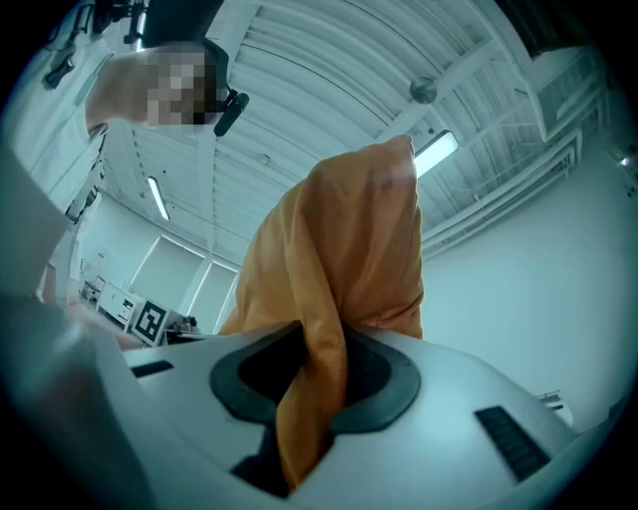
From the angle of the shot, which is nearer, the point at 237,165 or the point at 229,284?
the point at 237,165

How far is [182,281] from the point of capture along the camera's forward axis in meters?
3.052

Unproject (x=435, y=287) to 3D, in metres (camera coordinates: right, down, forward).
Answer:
(1.562, 0.503, 1.697)

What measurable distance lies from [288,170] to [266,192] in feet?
1.697

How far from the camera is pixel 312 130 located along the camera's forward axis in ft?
4.196

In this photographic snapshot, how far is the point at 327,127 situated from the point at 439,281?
226.8 centimetres

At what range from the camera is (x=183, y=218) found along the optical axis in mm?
2790

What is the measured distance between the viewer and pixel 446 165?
1221mm

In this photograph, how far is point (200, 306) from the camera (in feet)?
10.061

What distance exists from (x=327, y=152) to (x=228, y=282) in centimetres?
387.9

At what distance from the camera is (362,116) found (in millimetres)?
1085

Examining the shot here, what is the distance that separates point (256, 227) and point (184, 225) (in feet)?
7.238

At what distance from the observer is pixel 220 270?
145.60 inches

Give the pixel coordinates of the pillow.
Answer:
(349, 260)

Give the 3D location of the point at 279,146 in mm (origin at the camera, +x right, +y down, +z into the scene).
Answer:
(-435, -1149, 1457)

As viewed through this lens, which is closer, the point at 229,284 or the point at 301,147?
the point at 301,147

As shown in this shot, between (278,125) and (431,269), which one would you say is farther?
(431,269)

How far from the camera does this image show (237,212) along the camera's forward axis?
2.435m
